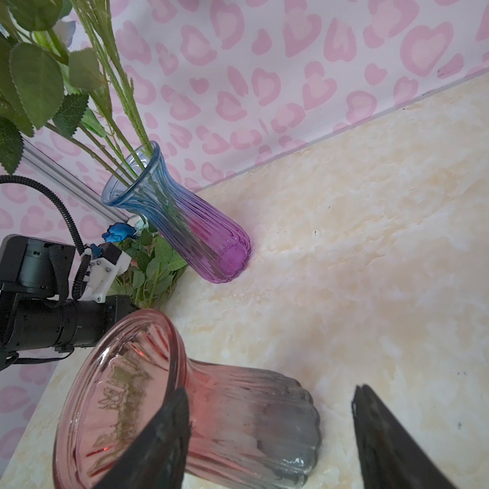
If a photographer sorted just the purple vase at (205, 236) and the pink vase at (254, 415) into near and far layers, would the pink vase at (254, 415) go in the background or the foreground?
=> The foreground.
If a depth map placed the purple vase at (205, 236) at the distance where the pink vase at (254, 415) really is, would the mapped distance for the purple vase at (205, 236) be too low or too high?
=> Too low.
